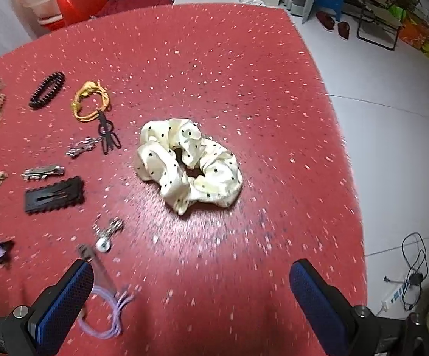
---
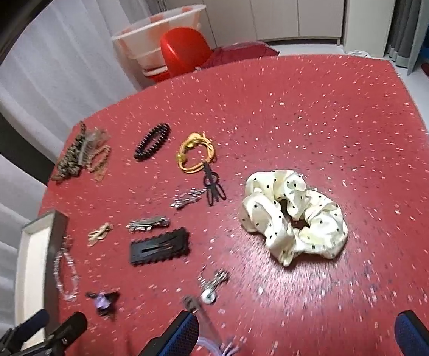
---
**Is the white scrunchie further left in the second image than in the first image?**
no

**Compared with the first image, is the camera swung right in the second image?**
no

